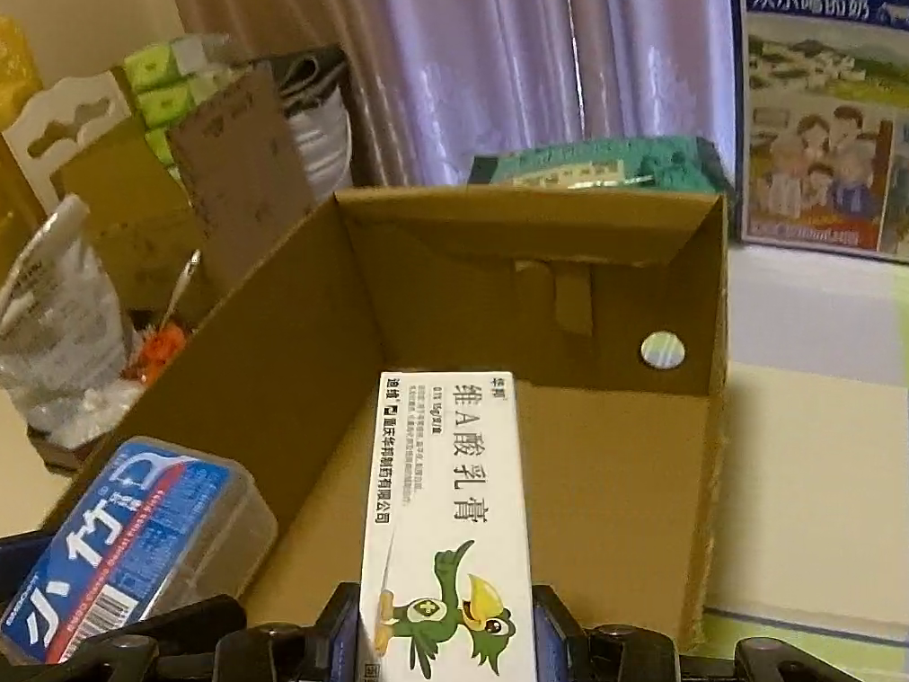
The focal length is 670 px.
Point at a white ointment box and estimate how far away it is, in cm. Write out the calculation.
Location: (450, 536)
Endpoints: (361, 578), (532, 578)
Size in pixels = 532 - 361 = 171 px
Physical size ≈ 3.4 cm
Distance from the camera = focal length * physical size / size in pixels = 670 * 3.4 / 171 = 13.3 cm
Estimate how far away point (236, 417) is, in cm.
30.3
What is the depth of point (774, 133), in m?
0.40
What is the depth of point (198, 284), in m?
1.01
